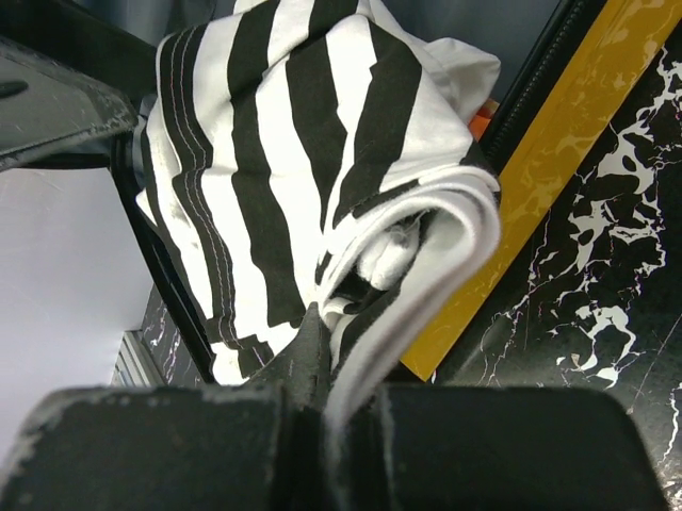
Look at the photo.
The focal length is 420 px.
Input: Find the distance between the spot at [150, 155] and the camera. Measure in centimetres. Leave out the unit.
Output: 21.1
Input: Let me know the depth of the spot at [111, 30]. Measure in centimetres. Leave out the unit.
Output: 19.9
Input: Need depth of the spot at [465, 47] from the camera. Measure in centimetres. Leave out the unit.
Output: 19.9
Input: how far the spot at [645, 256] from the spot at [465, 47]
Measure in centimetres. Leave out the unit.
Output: 13.9
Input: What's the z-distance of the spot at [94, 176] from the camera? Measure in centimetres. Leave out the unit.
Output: 55.6
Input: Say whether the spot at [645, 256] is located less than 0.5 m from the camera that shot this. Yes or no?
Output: Yes
